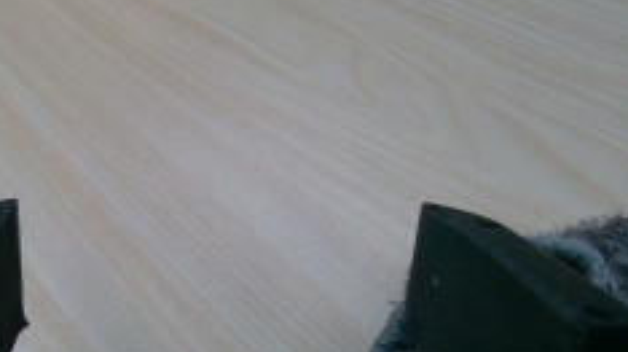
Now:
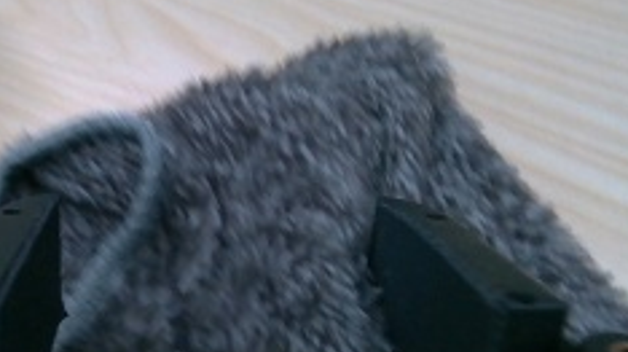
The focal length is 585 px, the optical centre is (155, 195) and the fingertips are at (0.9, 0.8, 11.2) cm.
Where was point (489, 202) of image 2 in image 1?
out of view
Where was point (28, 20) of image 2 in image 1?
[365, 103]
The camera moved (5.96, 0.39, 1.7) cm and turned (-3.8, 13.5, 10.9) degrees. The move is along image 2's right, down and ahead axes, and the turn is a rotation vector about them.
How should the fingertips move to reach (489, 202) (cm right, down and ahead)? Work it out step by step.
In image 1: out of view, so can't triangulate
Depth by eye ≈ 11.0 cm
Right of the camera = (x - centre x) * depth / focal length = (489 - 155) * 11.0 / 585 = 6.3 cm
Down from the camera = (y - centre y) * depth / focal length = (202 - 195) * 11.0 / 585 = 0.1 cm
From the fingertips = (right, down, depth) - fingertips = (6.3, 0.1, 11.0) - (0.9, 0.8, 11.2) = (5.4, -0.7, -0.2) cm
If I closed now, would that point be between the fingertips? no
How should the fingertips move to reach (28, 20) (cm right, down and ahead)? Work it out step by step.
In image 1: (365, 103)
Lens distortion: small
Corrected for the turn = (365, 103) rotated by (3.8, -13.5, -10.9) degrees = (198, 44)
Shift in x = 198 - 28 = 170 px
Pixels from centre = 198 - 155 = 43 px
Depth = (focal length * move right - pixels from centre * move ahead) / shift = (585 * 5.96 - 43 * 1.7) / 170 = (3486.6 - 73.1) / 170 = 3413.5 / 170 = 20.1 cm
Right of the camera = (x - centre x) * depth / focal length = (28 - 155) * 20.1 / 585 = -4.4 cm
Down from the camera = (y - centre y) * depth / focal length = (20 - 195) * 20.1 / 585 = -6.0 cm
From the fingertips = (right, down, depth) - fingertips = (-4.4, -6.0, 20.1) - (0.9, 0.8, 11.2) = (-5.3, -6.8, 8.9) cm
If I closed now, would that point be between the fingertips? no
